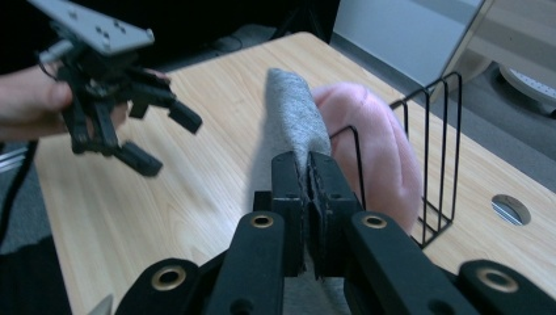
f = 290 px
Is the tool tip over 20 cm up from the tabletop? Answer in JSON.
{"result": true}
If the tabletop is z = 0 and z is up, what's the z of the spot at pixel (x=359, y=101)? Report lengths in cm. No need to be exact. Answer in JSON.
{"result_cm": 20}
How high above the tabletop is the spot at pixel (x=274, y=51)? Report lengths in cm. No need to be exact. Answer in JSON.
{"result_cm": 0}
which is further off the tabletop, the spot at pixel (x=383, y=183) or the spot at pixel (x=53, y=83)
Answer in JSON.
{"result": "spot at pixel (x=53, y=83)"}
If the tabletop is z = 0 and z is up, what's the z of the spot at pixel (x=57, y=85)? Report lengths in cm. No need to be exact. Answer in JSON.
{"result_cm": 17}
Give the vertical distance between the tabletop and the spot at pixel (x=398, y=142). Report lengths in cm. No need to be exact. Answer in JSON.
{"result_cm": 18}
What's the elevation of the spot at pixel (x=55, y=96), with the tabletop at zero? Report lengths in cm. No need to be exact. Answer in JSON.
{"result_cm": 17}
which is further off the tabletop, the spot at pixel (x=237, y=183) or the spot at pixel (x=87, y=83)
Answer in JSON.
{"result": "spot at pixel (x=87, y=83)"}
